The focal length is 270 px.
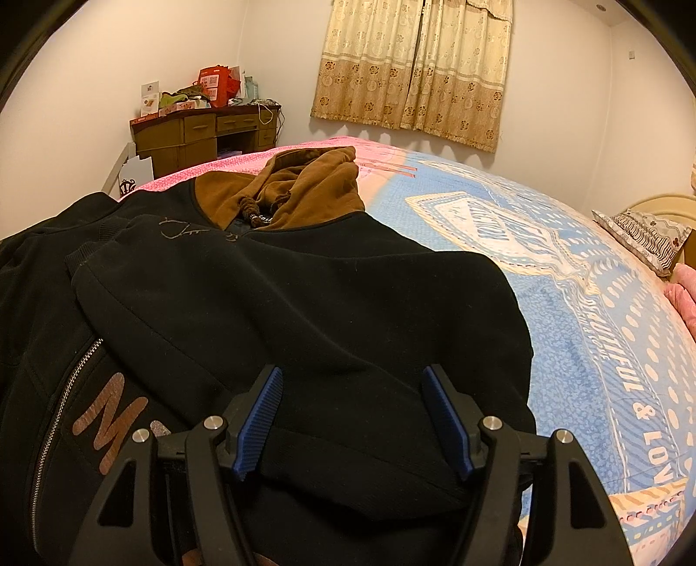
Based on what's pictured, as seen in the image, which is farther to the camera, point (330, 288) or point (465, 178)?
point (465, 178)

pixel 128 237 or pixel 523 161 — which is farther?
pixel 523 161

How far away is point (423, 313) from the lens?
5.11 inches

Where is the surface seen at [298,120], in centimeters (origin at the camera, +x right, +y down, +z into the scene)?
(-43.8, -146.5, 182.3)

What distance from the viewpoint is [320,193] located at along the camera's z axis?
0.751 ft

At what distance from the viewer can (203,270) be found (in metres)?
0.136

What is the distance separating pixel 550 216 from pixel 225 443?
2.377 ft

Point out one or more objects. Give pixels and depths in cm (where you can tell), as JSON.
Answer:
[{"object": "sleeve", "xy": [305, 283], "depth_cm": 14.4}, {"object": "bed", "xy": [587, 305]}, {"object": "black jacket", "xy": [270, 314], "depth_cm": 12.2}]

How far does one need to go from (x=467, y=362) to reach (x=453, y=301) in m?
0.032

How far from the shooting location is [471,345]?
0.373 ft

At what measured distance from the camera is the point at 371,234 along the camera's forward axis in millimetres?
201

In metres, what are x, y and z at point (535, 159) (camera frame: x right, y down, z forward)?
(1.343, -1.018, 1.416)

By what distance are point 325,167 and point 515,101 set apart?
1.984 meters

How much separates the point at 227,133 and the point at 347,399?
6.282ft

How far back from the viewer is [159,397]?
0.090 meters

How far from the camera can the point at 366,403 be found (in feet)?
0.317

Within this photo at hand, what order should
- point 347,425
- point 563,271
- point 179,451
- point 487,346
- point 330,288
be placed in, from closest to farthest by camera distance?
point 179,451 → point 347,425 → point 487,346 → point 330,288 → point 563,271

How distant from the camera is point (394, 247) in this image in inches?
7.38
